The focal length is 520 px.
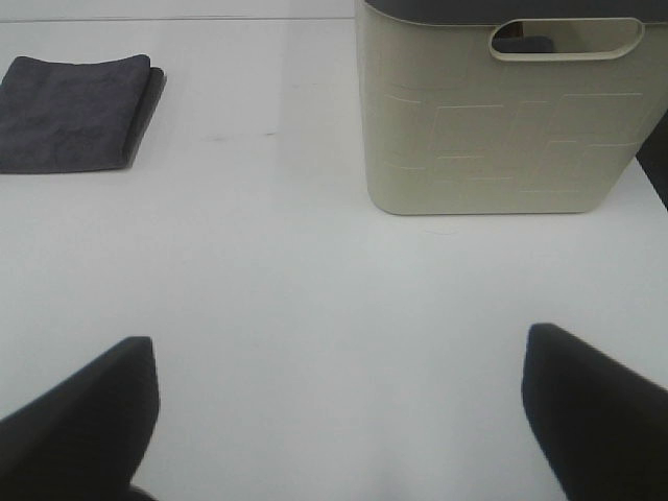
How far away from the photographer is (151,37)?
25.83 inches

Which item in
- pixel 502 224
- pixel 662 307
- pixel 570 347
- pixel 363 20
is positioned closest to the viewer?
pixel 570 347

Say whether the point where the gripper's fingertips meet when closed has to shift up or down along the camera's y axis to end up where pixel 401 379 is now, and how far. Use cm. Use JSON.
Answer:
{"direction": "down", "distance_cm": 7.3}

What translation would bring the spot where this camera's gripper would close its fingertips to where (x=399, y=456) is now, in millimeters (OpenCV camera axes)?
(42, 113, 218)

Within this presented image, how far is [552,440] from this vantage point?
0.108m

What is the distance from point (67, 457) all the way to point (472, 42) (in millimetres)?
296

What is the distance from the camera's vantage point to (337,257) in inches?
17.25

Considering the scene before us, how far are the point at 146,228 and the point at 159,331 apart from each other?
0.350 feet

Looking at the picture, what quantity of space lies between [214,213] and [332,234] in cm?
10.9

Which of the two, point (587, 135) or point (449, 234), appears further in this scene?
point (449, 234)

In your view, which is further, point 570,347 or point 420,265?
point 420,265

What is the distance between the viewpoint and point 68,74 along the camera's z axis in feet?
1.885

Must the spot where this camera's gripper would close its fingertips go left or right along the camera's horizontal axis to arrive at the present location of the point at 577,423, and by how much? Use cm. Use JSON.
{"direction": "right", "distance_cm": 4.5}

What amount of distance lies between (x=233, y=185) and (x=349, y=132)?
134mm

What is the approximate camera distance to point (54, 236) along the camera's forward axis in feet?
1.497

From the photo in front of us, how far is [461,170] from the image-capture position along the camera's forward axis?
0.408 m

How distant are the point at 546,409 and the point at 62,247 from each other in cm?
43.8

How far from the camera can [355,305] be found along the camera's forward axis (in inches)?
16.10

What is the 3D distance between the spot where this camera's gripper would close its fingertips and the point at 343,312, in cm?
28.6

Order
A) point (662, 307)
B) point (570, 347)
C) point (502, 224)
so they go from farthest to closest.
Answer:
1. point (502, 224)
2. point (662, 307)
3. point (570, 347)

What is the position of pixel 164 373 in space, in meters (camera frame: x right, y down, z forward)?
(-0.121, 0.101, 0.375)

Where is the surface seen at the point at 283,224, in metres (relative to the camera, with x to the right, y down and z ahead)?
(-0.045, -0.007, 0.462)

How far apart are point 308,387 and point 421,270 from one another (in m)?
0.134

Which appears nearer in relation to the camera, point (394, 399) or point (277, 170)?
point (394, 399)

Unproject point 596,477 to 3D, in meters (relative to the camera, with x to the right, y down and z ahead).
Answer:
(0.046, 0.043, 0.093)

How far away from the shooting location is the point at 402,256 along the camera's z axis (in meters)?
0.438

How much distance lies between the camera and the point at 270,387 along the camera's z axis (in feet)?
1.205
